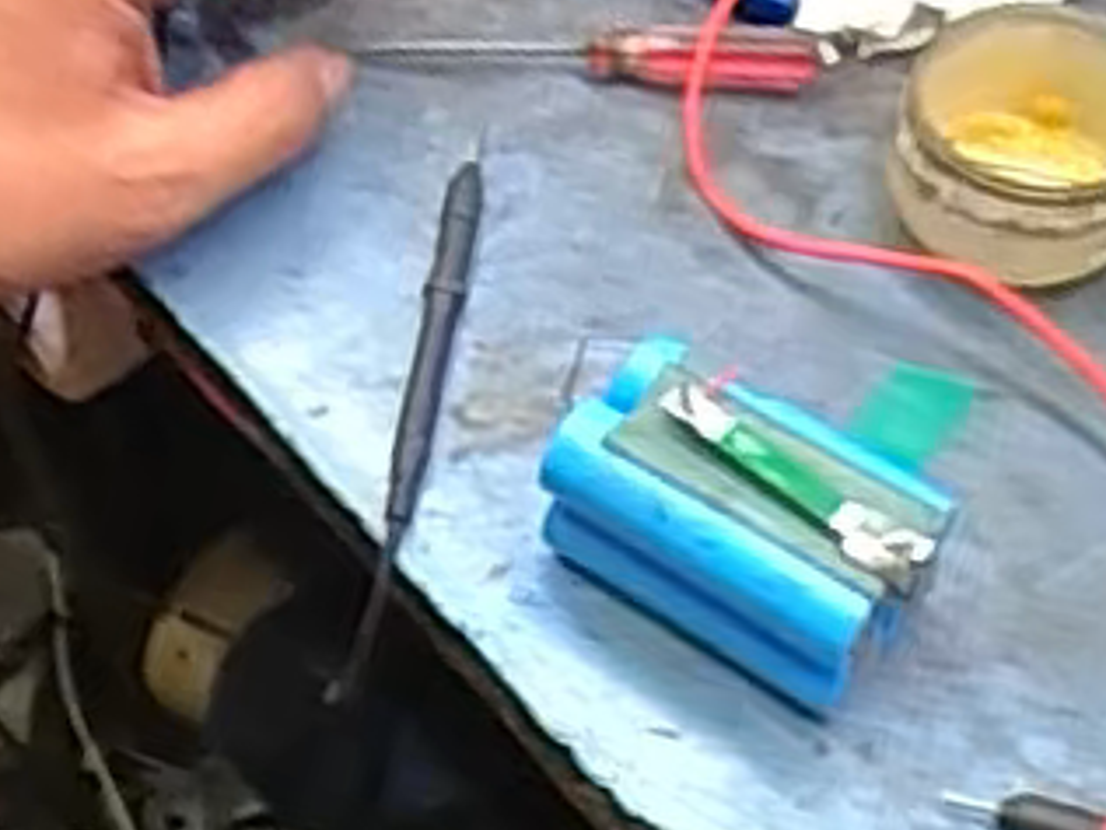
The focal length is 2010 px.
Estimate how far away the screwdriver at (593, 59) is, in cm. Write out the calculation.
Opposite edges: (355, 47), (833, 65)
True size across the line of sight ≈ 12.2 cm
Size in the image = √((833 - 355)² + (65 - 47)²) = 478 px
Distance = focal length × true size / size in the image = 2010 × 12.2 / 478 = 51.3 cm
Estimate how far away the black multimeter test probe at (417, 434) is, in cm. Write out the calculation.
Opposite edges: (477, 157), (354, 704)
True size across the line of sight ≈ 12.8 cm
Size in the image = √((477 - 354)² + (704 - 157)²) = 561 px
Distance = focal length × true size / size in the image = 2010 × 12.8 / 561 = 45.9 cm
